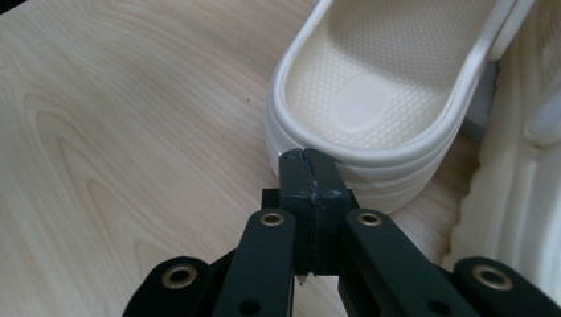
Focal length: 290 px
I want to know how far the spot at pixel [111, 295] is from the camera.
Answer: 5.8 inches
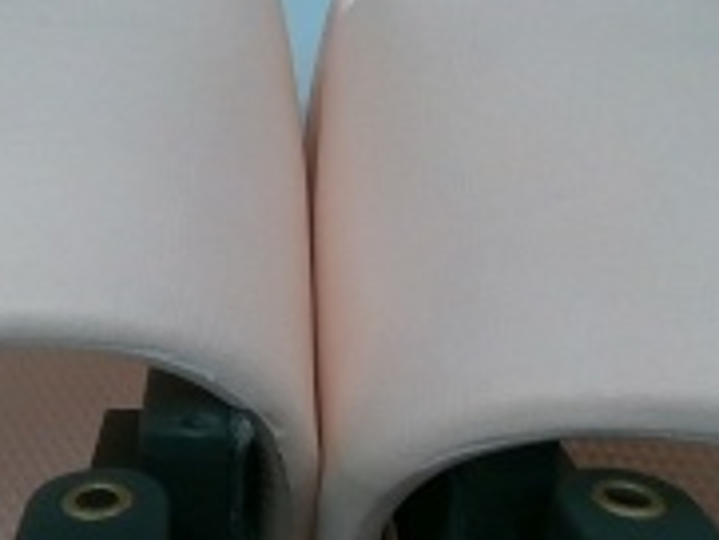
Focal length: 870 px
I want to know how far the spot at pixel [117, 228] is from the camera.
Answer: 3.5 inches
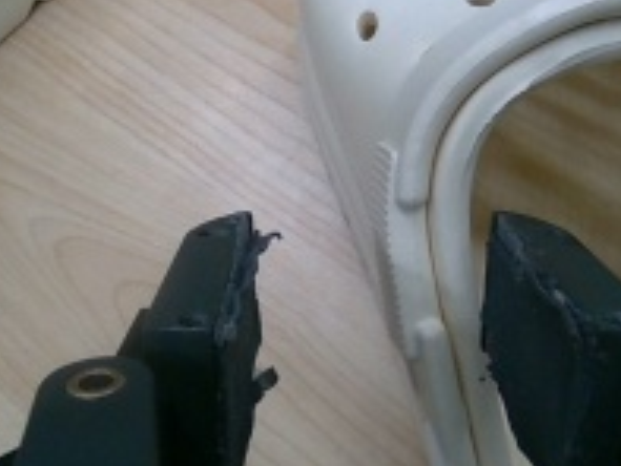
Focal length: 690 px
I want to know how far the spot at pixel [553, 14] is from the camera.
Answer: 3.9 inches
